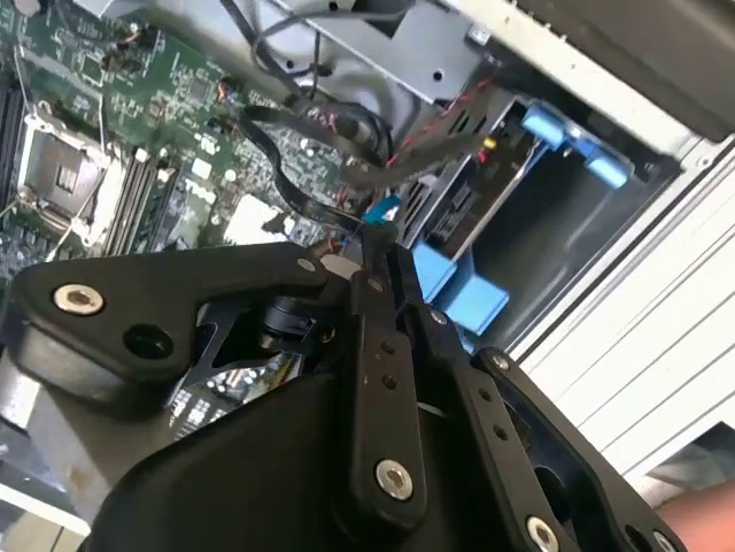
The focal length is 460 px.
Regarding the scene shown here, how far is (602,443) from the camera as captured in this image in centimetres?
44.5

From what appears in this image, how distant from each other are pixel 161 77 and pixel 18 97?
0.388 ft

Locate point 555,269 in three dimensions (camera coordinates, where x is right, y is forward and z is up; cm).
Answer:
(9.4, 22.5, 0.2)

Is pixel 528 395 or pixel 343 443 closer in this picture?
pixel 343 443

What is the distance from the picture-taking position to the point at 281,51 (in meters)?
0.319

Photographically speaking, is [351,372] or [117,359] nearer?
[117,359]

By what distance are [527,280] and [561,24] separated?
128 millimetres

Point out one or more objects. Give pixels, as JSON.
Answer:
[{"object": "black flat disk wire", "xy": [296, 197]}]

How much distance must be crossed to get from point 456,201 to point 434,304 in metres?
0.056

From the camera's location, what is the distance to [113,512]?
0.174 ft

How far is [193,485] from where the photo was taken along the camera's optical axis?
5.9 cm

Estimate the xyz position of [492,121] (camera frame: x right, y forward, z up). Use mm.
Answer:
(52, 188, 63)

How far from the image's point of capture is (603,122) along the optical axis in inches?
6.80

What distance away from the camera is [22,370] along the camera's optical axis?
0.066 m

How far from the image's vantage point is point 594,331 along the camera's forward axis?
1.281 ft

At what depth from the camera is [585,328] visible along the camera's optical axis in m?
0.390

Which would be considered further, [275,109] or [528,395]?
[275,109]

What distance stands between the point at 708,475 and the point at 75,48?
3.072 ft
